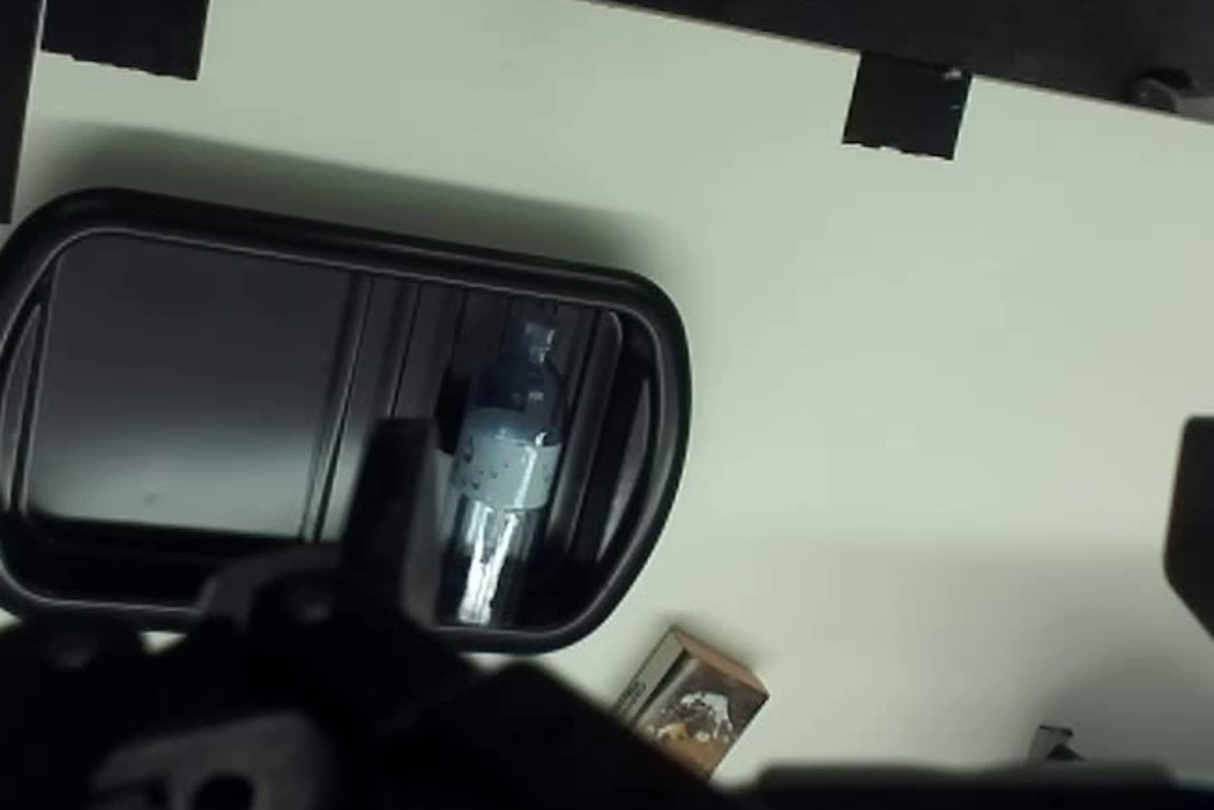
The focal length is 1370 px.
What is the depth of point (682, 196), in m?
0.507
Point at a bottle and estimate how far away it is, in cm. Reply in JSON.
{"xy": [505, 449], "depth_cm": 48.0}
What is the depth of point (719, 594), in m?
0.567
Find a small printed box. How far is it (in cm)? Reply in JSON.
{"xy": [697, 704], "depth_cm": 53.6}
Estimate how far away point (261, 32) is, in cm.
45.0
